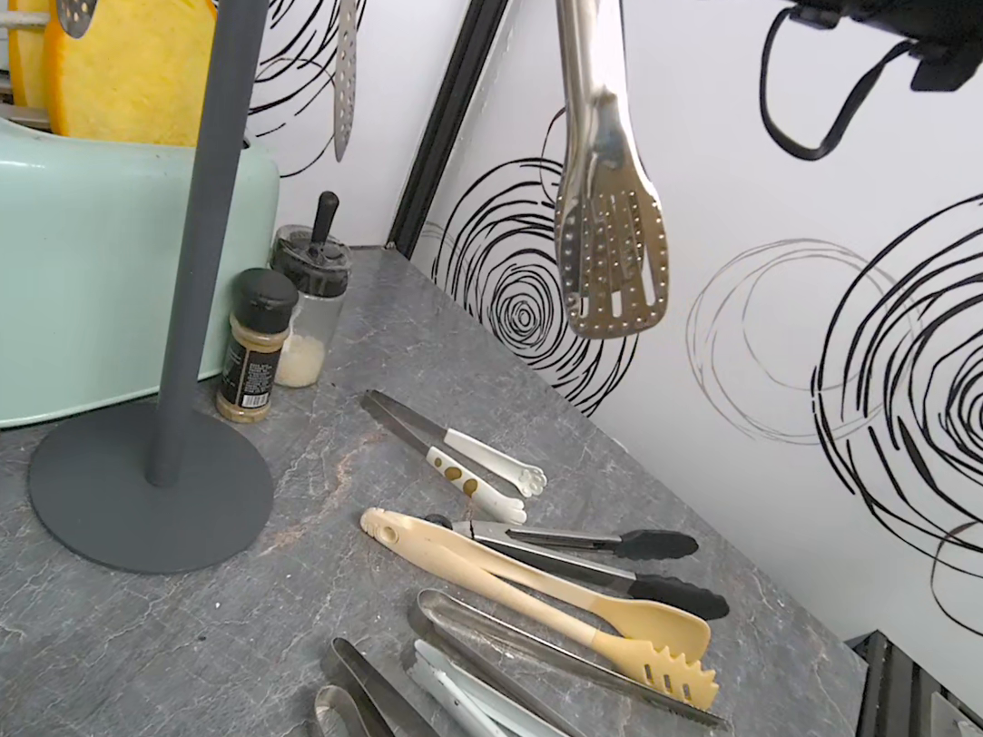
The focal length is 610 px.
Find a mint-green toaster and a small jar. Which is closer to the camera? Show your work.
Mint-green toaster: at (11, 229), depth ~ 29.6 cm
Small jar: at (260, 316), depth ~ 40.8 cm
Depths: 29.6 < 40.8
Closer to the camera: mint-green toaster
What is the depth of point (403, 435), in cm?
53.5
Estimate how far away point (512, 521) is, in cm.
49.3
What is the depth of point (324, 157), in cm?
70.2
